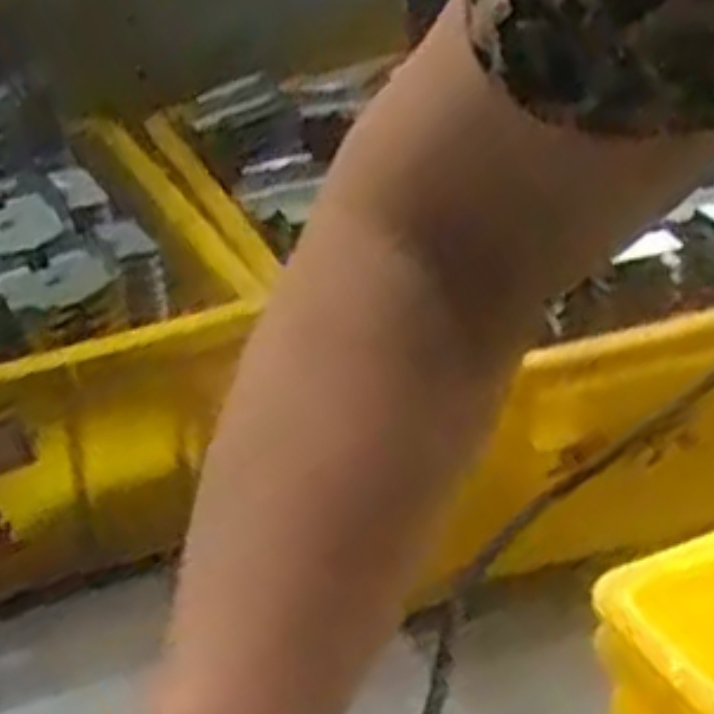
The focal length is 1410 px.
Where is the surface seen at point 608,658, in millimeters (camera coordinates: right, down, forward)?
(80, 97, 462)

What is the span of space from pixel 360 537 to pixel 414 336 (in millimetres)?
56

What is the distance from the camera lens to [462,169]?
0.356 meters

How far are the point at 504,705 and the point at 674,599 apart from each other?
0.487 feet

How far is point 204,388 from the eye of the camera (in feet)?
2.095

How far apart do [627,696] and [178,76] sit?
0.571 m

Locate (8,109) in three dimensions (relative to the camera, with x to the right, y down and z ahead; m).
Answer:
(-0.186, -0.132, 0.739)

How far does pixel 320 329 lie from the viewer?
0.367 m

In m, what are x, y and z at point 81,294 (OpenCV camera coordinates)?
(-0.119, -0.027, 0.599)

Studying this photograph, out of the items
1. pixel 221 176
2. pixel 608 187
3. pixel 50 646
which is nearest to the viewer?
pixel 608 187

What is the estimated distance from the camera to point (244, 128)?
751 mm

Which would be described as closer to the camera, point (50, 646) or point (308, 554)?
point (308, 554)

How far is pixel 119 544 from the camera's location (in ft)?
2.150

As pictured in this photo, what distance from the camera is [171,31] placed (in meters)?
0.879

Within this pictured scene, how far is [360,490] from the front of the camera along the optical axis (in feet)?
1.235

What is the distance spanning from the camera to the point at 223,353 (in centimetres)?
63.1

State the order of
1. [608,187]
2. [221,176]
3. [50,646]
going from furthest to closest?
[221,176] → [50,646] → [608,187]

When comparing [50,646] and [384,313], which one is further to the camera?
[50,646]

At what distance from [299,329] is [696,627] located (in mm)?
194

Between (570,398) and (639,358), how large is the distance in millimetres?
33

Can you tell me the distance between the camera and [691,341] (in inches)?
23.61

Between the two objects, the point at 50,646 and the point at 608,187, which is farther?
the point at 50,646

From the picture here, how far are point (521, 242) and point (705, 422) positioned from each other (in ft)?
0.966
